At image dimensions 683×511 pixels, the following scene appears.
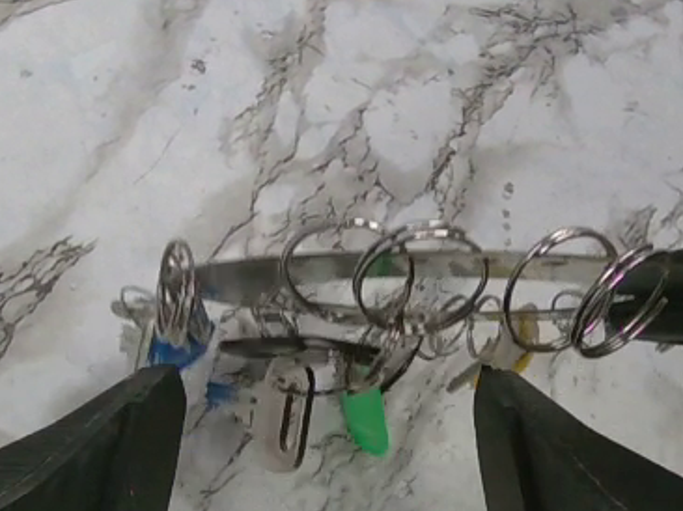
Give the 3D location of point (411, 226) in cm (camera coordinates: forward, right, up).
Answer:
(35.4, 3.4, 1.4)

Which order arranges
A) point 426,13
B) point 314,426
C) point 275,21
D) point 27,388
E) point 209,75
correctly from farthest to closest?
point 426,13 > point 275,21 > point 209,75 > point 314,426 > point 27,388

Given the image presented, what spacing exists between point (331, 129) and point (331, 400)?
0.134 m

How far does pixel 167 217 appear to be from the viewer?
0.314 metres

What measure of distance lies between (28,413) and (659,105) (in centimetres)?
39.7

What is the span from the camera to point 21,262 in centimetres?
28.6

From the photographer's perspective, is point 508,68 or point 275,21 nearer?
point 275,21

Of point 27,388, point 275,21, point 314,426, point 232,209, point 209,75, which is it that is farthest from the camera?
point 275,21

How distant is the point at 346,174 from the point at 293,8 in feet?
0.313

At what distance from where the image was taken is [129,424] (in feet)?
0.380

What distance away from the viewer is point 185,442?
0.281m

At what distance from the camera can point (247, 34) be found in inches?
14.36

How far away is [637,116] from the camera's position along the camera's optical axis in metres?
0.445

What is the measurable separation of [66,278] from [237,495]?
10.8cm

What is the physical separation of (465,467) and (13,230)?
0.697 ft

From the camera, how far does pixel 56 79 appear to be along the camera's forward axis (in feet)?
1.052

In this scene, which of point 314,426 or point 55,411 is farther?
point 314,426

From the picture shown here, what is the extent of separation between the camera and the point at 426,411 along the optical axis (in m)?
0.322

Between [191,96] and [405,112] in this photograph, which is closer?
[191,96]

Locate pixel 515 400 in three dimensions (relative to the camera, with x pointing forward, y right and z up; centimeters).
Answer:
(12.2, 3.0, -2.5)

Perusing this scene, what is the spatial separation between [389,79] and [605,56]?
6.24 inches

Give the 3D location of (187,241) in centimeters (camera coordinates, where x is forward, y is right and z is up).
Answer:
(31.3, -6.5, 0.6)

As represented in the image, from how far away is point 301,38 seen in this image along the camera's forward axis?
376mm
